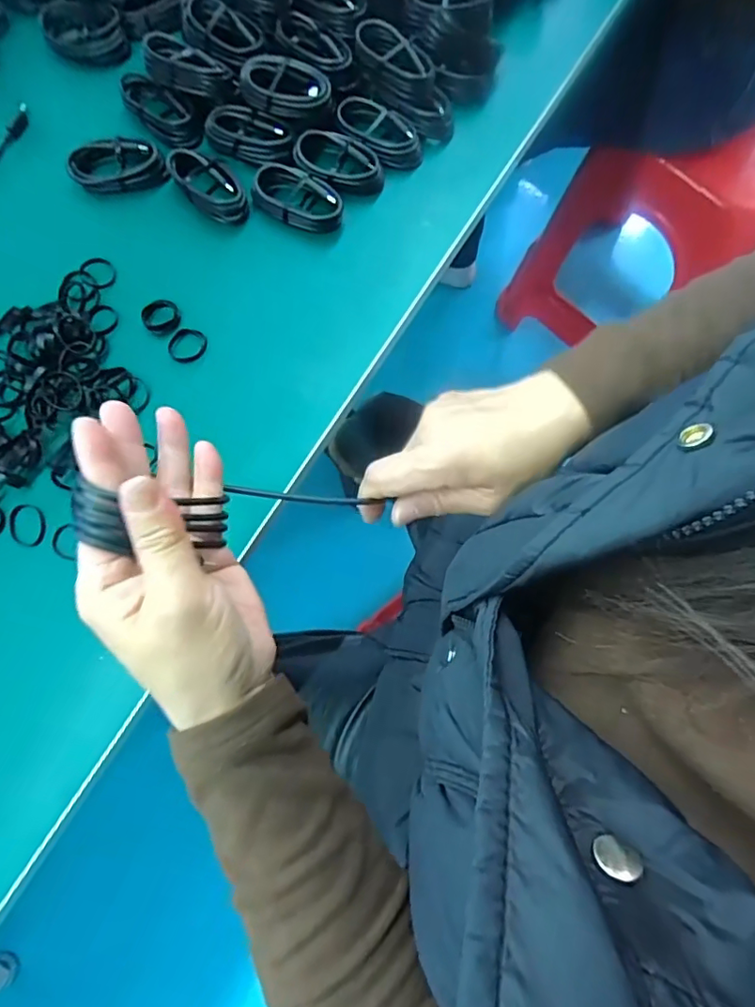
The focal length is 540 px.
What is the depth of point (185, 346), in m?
0.393
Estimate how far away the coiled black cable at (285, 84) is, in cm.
42.3
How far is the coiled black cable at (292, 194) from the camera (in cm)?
41.7
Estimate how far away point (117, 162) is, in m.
0.417
